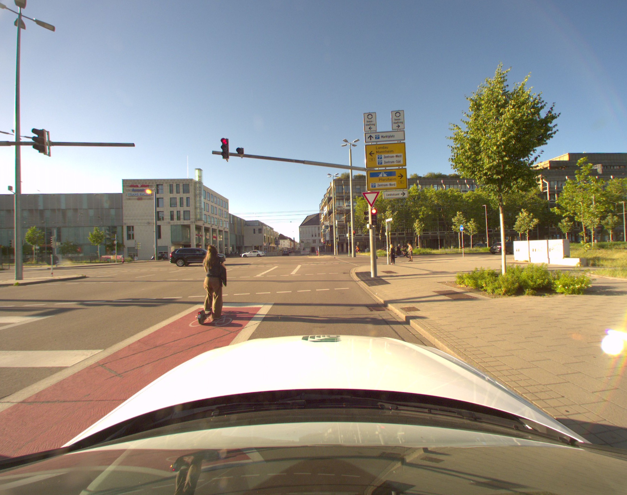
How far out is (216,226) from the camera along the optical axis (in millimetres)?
76522

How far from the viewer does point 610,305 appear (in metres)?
4.68

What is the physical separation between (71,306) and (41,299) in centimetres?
219

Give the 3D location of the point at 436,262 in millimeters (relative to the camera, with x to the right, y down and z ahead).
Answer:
(9050, 1237, 17912)

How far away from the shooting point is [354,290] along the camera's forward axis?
816cm

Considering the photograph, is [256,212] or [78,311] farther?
[256,212]

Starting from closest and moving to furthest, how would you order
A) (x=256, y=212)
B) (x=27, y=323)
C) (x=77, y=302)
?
(x=27, y=323), (x=77, y=302), (x=256, y=212)

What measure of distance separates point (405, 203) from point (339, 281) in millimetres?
53337

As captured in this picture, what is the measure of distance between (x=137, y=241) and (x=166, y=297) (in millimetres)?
67311

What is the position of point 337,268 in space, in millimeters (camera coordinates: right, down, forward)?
(1352, 1518, 15934)

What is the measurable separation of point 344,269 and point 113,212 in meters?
71.2

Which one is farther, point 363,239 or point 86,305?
point 363,239

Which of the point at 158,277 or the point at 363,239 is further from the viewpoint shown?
the point at 363,239

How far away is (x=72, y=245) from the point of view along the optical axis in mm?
56194

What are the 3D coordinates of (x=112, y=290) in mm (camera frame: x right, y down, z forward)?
(-7912, 1679, 9052)

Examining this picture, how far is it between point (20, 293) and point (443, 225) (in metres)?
78.5

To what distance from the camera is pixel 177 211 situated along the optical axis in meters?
61.4

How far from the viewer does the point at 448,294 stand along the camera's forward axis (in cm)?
652

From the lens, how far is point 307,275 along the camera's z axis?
12363 millimetres

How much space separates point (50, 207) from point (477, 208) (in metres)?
108

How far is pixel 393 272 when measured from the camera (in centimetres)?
1299

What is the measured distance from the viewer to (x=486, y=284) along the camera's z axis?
6691 millimetres

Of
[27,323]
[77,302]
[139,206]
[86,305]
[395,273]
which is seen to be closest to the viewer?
[27,323]
